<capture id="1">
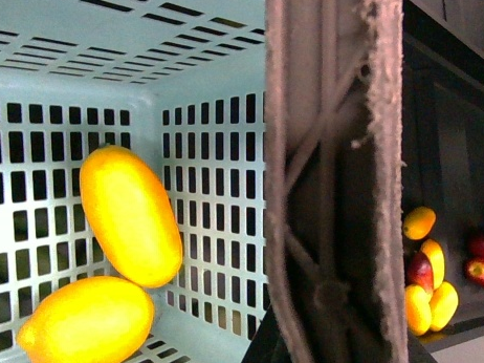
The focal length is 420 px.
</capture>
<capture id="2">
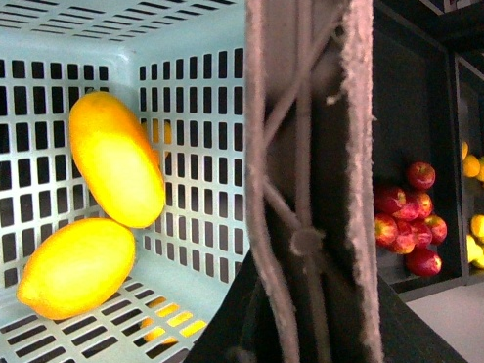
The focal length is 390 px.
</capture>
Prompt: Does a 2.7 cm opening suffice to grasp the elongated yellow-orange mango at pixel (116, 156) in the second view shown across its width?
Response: No

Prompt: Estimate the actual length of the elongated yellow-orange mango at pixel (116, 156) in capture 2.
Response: About 11.0 cm

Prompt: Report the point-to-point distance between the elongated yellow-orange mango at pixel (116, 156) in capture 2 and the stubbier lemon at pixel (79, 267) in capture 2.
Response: About 8.1 cm

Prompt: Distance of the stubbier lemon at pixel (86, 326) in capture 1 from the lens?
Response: About 27.4 cm

